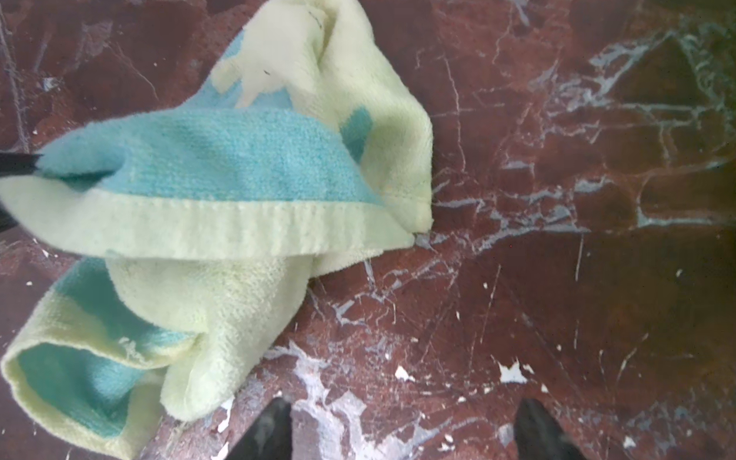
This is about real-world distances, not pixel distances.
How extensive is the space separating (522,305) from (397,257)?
6.3 centimetres

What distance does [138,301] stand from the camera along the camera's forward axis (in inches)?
5.82

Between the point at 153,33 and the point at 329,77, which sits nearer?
the point at 329,77

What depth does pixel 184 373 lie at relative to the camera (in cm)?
17.4

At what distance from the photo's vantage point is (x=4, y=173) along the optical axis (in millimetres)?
117

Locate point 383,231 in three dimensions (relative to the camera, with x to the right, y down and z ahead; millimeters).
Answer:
(7, 0, 155)

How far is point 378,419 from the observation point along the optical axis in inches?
7.59

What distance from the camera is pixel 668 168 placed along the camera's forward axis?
0.590ft

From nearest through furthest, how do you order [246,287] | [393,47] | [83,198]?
[83,198] → [246,287] → [393,47]

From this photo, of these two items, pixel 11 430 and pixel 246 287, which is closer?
pixel 246 287

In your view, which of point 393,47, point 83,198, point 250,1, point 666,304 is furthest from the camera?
point 250,1

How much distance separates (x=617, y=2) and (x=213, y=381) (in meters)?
0.261

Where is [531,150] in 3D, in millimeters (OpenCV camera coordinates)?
(84, -39, 196)

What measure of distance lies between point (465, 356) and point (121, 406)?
0.504ft

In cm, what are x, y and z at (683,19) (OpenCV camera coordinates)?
(16.7, -10.5, 18.9)

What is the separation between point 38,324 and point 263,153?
0.114m

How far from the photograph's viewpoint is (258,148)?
0.423 feet

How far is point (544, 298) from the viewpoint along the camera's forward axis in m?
0.184

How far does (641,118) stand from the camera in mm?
186

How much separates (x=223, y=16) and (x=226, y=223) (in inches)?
7.64

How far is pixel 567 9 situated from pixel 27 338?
0.937 ft

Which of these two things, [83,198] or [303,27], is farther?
[303,27]

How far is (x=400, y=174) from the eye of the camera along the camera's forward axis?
0.637ft
